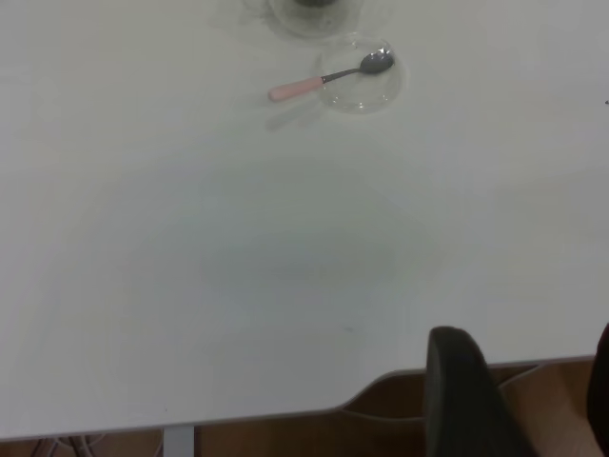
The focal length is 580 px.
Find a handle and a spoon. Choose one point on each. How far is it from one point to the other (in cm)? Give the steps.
Handle: pixel (286, 90), depth ~ 57.4 cm
Spoon: pixel (379, 61), depth ~ 58.5 cm
Offset in the image plane ~ 9.7 cm
Depth offset = 58.5 - 57.4 = 1.1 cm
Straight-line distance = sqrt(offset in the image plane**2 + depth offset**2) = sqrt(9.7**2 + 1.1**2) = 9.8 cm
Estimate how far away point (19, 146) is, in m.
0.55
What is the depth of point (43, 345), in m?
0.47
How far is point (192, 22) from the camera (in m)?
0.61
